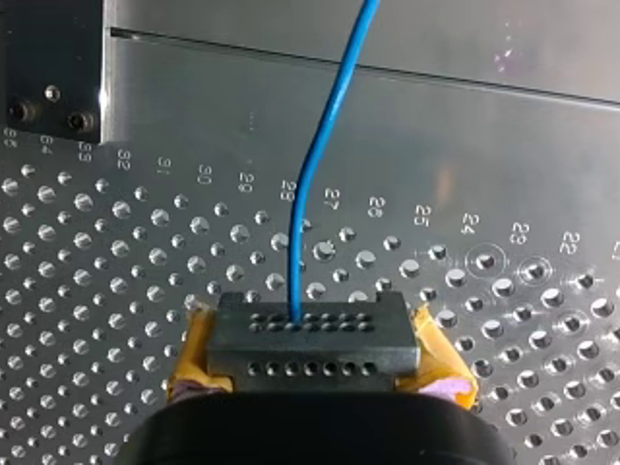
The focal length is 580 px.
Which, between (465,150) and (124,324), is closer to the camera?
(465,150)

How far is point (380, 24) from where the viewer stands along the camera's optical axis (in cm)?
23.4

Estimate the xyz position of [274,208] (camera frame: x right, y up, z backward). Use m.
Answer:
(-0.016, 0.011, -0.265)

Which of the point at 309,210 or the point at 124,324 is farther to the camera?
the point at 124,324

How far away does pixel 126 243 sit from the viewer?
286 mm

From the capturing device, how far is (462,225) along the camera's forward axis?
249mm

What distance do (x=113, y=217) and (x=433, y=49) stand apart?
166 millimetres

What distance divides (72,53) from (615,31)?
221mm

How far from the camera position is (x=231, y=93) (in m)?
0.255

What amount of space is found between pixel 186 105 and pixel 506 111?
0.135m

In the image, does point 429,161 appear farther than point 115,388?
No

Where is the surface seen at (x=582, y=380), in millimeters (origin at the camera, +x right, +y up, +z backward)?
(119, -65, -257)

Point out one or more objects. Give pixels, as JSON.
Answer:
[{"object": "cable", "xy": [320, 144]}]

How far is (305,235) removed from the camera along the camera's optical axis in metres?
0.265

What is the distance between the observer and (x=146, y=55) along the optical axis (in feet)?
0.846

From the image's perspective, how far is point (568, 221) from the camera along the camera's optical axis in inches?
9.44

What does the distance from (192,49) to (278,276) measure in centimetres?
10.8

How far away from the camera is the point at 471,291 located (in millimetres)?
256
